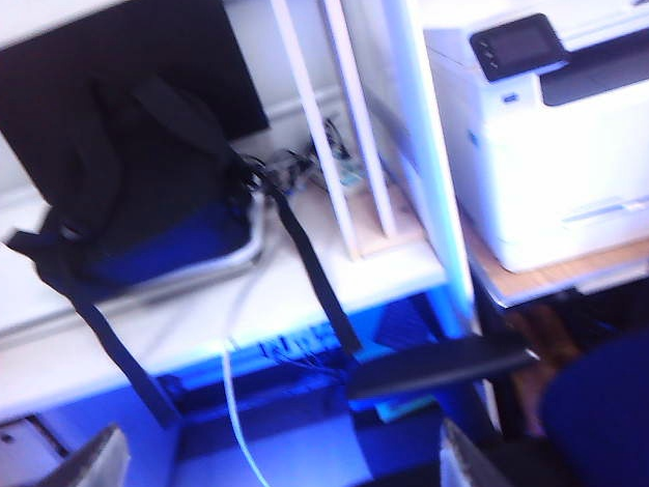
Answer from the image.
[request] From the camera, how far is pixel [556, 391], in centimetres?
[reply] Roughly 57.1 centimetres.
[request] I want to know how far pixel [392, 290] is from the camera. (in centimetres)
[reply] Roughly 67.5 centimetres.
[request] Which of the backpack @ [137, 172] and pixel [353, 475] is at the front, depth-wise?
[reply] The backpack @ [137, 172].
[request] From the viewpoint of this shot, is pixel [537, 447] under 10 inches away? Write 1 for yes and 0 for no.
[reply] 0
